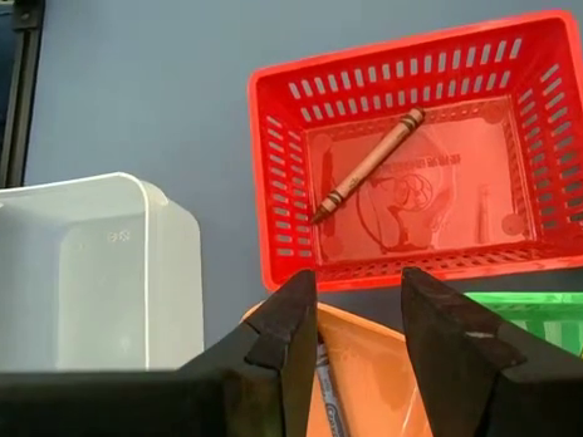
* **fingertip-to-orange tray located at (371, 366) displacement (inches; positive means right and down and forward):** (+0.7, +3.9, +3.5)
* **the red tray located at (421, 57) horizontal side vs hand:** right
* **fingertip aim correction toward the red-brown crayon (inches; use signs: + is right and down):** (+0.7, -0.2)
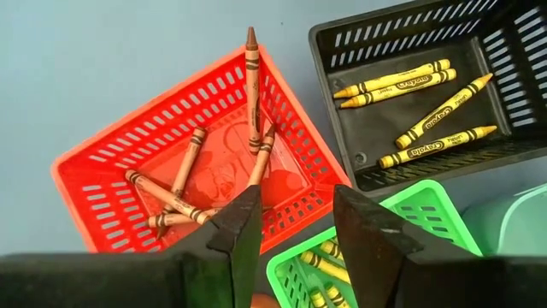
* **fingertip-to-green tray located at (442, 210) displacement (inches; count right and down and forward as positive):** (+3.5, +1.2, +1.6)
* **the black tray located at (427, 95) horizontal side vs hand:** right
